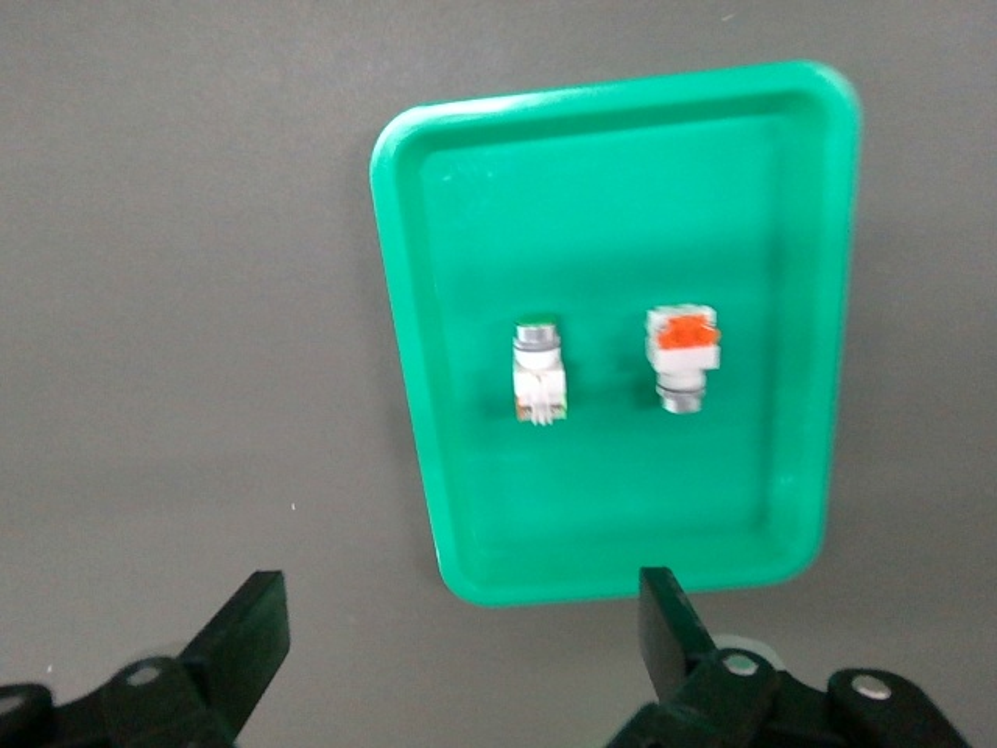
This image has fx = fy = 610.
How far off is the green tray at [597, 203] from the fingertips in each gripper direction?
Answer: 66 mm right, 150 mm up, 211 mm forward
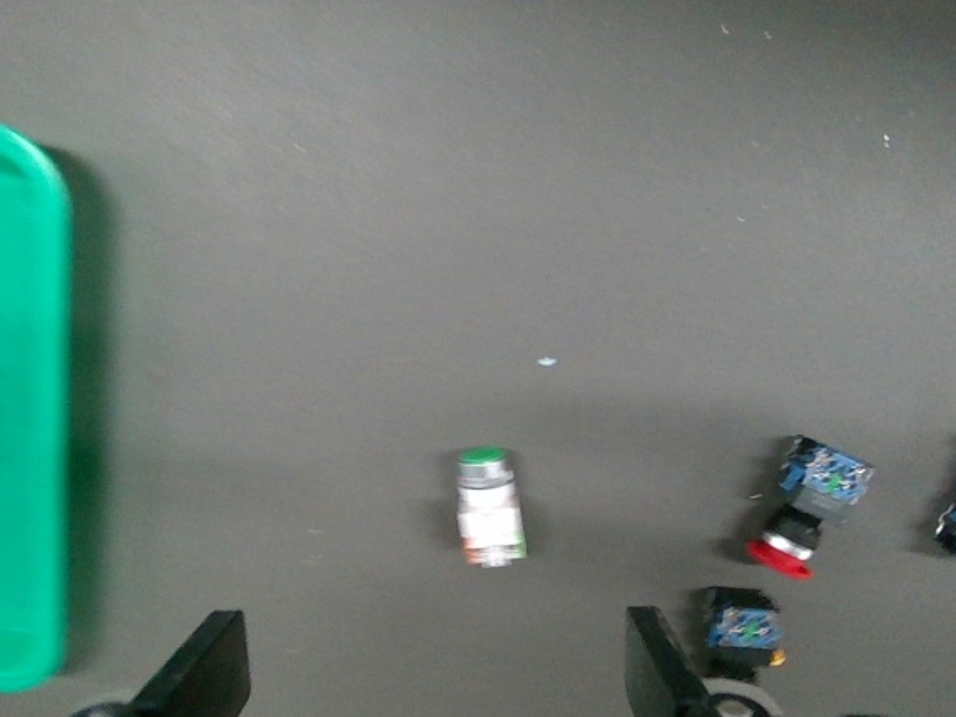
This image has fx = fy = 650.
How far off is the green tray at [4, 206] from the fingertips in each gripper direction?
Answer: 251 mm left, 155 mm up, 202 mm forward
